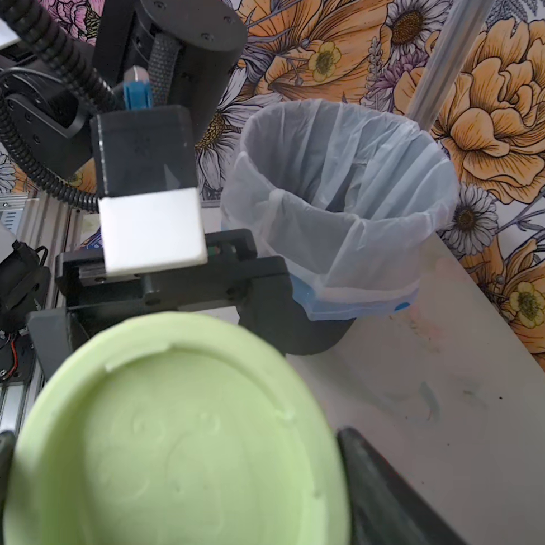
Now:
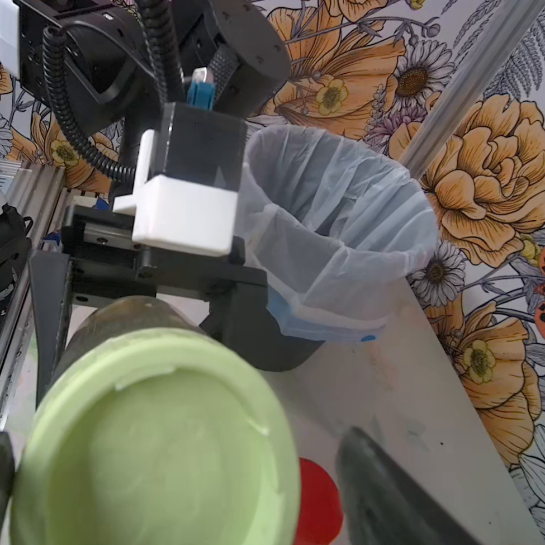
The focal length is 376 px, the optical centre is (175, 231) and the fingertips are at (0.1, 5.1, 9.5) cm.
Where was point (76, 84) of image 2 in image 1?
[40, 125]
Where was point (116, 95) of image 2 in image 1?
[82, 125]
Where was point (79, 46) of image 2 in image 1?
[37, 91]
